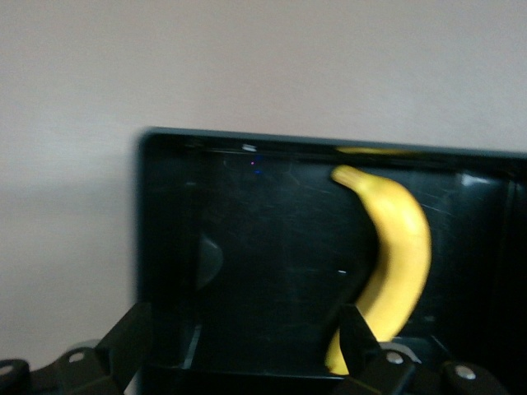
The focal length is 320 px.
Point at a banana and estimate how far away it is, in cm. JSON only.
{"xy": [395, 246], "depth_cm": 26.2}
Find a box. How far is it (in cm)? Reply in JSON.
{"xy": [247, 246], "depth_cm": 30.0}
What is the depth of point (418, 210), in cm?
26.5
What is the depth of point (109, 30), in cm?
27.5
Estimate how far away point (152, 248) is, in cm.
22.5
